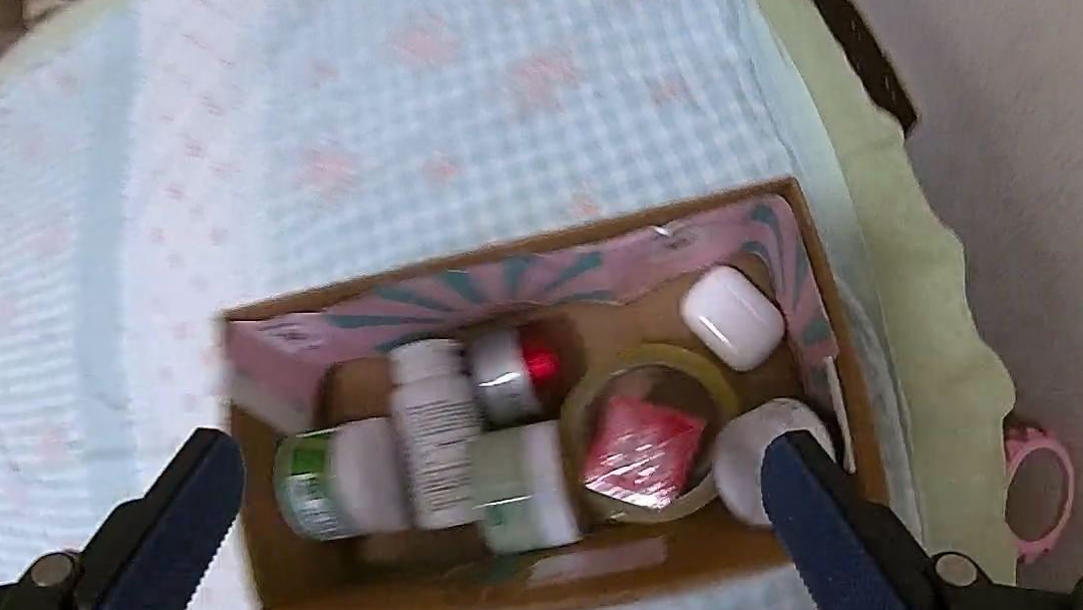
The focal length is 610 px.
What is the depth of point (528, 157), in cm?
40.6
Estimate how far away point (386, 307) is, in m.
0.326
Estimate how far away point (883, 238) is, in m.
0.338
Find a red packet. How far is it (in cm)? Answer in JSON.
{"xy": [637, 444], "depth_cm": 25.2}
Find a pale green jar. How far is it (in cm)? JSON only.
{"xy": [517, 485], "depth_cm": 29.1}
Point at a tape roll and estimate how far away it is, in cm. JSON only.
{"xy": [651, 357], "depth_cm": 33.5}
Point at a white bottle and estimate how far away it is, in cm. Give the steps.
Location: (433, 430)
Opposite edges: (416, 342), (462, 524)
Apparent size = √((462 - 416)² + (524 - 342)²) = 188 px
Physical size ≈ 10.6 cm
Depth = focal length · physical size / apparent size = 610 · 10.6 / 188 = 34.4 cm
